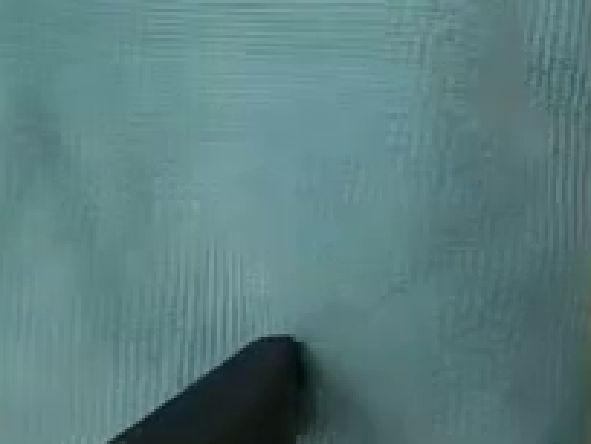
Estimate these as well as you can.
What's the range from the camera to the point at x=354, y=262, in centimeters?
11.7 centimeters

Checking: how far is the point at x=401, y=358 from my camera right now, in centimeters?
11.6 centimeters

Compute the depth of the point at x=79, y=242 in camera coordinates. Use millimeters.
127 millimeters

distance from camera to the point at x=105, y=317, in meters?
0.126 meters

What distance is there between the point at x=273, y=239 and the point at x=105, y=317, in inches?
1.0 inches

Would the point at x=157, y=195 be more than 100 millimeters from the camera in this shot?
yep

